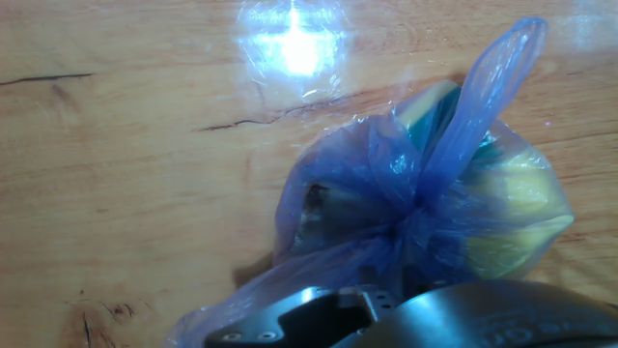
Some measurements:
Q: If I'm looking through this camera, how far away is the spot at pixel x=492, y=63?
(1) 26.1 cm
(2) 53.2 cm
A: 1
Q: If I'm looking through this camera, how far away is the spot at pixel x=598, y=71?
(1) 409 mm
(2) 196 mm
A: 1
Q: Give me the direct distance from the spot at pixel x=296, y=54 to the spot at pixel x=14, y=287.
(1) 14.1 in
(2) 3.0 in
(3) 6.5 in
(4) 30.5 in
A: 1
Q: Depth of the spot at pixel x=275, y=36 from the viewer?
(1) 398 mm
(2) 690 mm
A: 1
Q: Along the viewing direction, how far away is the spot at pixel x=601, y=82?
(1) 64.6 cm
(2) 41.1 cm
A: 2
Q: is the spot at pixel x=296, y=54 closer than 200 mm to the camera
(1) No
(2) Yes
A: 1
